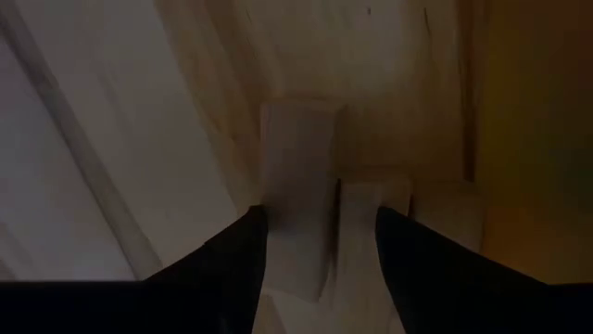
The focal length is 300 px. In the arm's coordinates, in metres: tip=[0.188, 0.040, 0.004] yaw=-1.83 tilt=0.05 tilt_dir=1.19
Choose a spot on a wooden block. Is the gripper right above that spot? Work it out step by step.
Wooden block: at (298, 176)
Going straight down, the gripper lands at: (326, 222)
Error right in the image ≈ -0.010 m
Error up in the image ≈ 0.020 m
Image right, in the arm's axes = (cos(yaw), sin(yaw)) = (cos(-1.83), sin(-1.83)) = (-0.256, -0.967)
Image up, in the arm's axes = (-sin(yaw), cos(yaw)) = (0.967, -0.256)
Move = error right × image right + error up × image up = -0.010 × (-0.256, -0.967) + 0.020 × (0.967, -0.256) = (0.022, 0.005) m
New position = tip + move = (0.188, 0.040) + (0.022, 0.005) = (0.210, 0.045) m
Distance to move = √(0.022² + 0.005²) = 0.023 m
Lined up (within 0.02 m)? 0.023 ≥ 0.02, so no
